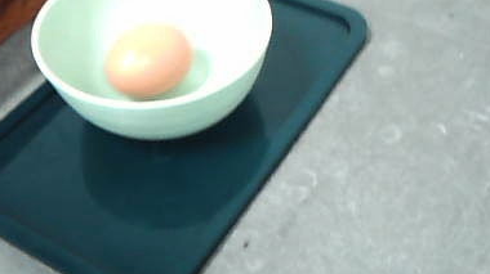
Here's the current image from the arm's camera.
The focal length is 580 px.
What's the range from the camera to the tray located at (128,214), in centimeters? 32.4 cm
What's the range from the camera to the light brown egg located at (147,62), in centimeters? 34.4 cm
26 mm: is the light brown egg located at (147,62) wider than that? yes
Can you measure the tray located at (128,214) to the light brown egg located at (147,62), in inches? 3.6 in
